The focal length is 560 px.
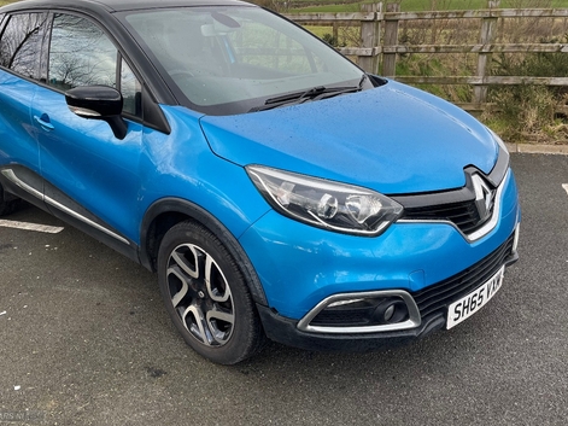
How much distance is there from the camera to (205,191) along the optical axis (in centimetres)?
234

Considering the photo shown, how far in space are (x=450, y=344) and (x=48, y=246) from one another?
2.74 m

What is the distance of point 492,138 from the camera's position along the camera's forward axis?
3017 millimetres

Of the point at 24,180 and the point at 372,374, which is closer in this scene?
the point at 372,374

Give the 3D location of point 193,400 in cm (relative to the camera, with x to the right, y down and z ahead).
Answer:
(-40, 82, 245)

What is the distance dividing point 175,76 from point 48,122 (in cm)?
95

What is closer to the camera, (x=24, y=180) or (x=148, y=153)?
(x=148, y=153)

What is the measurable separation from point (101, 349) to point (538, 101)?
18.5ft

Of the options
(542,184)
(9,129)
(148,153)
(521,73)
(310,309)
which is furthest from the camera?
(521,73)

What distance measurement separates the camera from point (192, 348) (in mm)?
2756

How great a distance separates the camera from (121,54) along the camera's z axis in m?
2.81

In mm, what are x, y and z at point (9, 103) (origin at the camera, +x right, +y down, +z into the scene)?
(-1790, -714, 3545)

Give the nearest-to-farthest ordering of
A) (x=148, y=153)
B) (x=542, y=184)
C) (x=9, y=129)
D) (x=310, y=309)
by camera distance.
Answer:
(x=310, y=309) < (x=148, y=153) < (x=9, y=129) < (x=542, y=184)

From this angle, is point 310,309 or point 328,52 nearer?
point 310,309

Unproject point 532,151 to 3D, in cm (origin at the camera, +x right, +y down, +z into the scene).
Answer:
(268, -67, 616)

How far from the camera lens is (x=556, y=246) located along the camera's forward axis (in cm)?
391

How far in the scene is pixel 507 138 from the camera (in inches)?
257

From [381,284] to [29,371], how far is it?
67.7 inches

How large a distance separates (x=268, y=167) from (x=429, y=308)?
87cm

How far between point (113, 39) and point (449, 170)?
5.91ft

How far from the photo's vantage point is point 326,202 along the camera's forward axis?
2.18m

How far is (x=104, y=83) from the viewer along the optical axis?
2915mm

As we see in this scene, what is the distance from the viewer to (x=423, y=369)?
8.71ft
